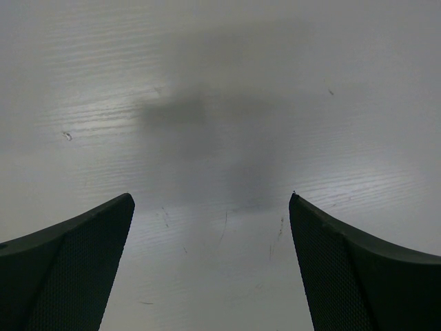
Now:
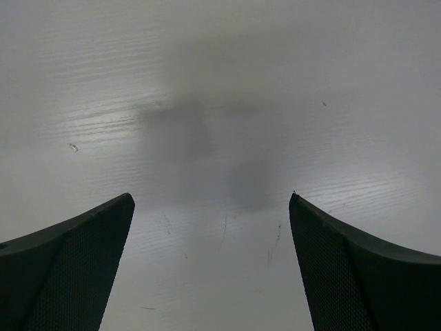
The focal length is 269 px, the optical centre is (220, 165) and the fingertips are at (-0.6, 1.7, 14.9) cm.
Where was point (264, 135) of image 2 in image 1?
[269, 128]
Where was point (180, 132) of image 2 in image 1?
[181, 126]
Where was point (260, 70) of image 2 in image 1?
[267, 63]
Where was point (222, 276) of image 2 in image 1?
[221, 271]
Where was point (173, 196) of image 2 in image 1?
[172, 188]
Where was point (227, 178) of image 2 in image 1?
[228, 171]
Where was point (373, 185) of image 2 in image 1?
[380, 179]
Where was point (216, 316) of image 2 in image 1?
[214, 312]
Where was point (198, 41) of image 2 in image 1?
[200, 31]
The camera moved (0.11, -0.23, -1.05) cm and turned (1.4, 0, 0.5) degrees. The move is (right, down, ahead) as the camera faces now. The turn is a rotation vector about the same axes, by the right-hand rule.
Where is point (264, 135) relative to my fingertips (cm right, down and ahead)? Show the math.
Same point in image 1: (269, 128)
Lens distortion: small
Corrected for the turn = (269, 128) rotated by (-1.4, 0, -0.5) degrees = (269, 134)
Disparity in x = 269 - 264 = 5 px, too small to triangulate
Estimated depth ≈ 23.5 cm
Right of the camera = (x - centre x) × depth / focal length = (264 - 220) × 23.5 / 269 = 3.8 cm
Down from the camera = (y - centre y) × depth / focal length = (135 - 165) × 23.5 / 269 = -2.6 cm
From the fingertips = (right, down, depth) - fingertips = (3.8, -2.6, 23.5) - (-0.6, 1.7, 14.9) = (4.4, -4.3, 8.6) cm
Would the fingertips close on that exact spot? no
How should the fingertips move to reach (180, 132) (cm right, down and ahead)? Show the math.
Same point in image 1: (181, 126)
Lens distortion: small
Corrected for the turn = (181, 126) rotated by (-1.4, 0, -0.5) degrees = (181, 133)
Disparity in x = 181 - 180 = 1 px, too small to triangulate
Estimated depth ≈ 22.4 cm
Right of the camera = (x - centre x) × depth / focal length = (180 - 220) × 22.4 / 269 = -3.3 cm
Down from the camera = (y - centre y) × depth / focal length = (132 - 165) × 22.4 / 269 = -2.7 cm
From the fingertips = (right, down, depth) - fingertips = (-3.3, -2.7, 22.4) - (-0.6, 1.7, 14.9) = (-2.7, -4.4, 7.5) cm
Would the fingertips close on that exact spot? no
